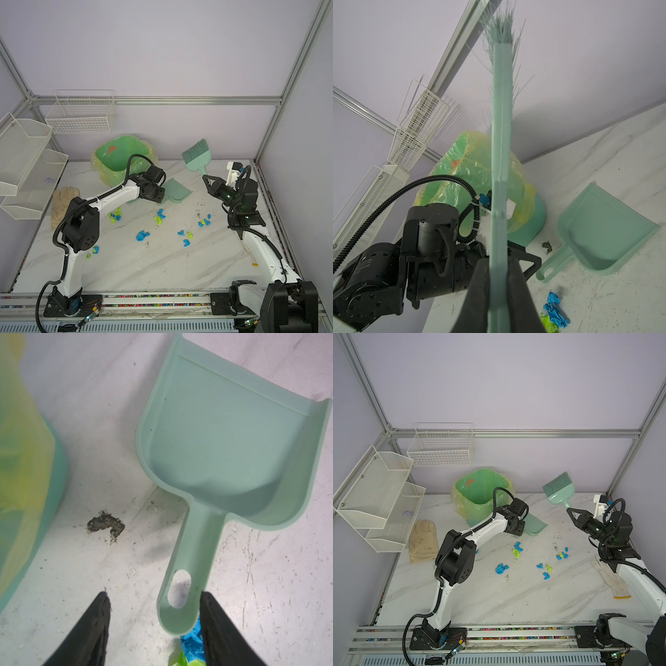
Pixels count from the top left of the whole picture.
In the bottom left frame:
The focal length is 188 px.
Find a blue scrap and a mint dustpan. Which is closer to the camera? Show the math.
Blue scrap: pixel (192, 642), depth ≈ 14.5 cm
Mint dustpan: pixel (226, 448), depth ≈ 16.7 cm
Compare the depths: 14.5 < 16.7
Closer to the camera: blue scrap
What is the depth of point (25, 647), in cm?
16.1
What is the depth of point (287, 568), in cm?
16.7
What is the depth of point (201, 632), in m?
0.096
